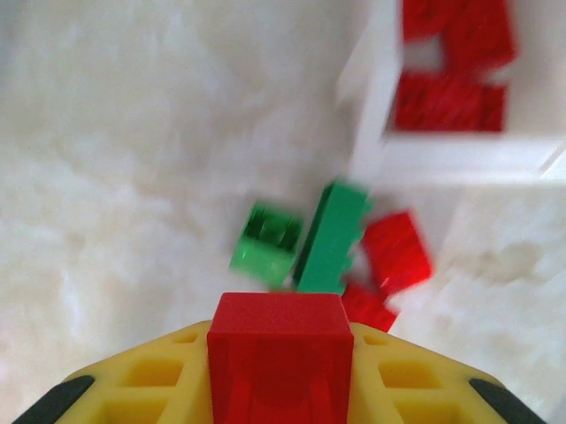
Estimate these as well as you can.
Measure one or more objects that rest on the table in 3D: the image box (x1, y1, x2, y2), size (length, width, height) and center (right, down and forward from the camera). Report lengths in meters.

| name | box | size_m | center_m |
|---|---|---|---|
| green toy brick | [230, 202, 303, 289] | [0.042, 0.031, 0.032] | [-0.008, 0.018, 0.195] |

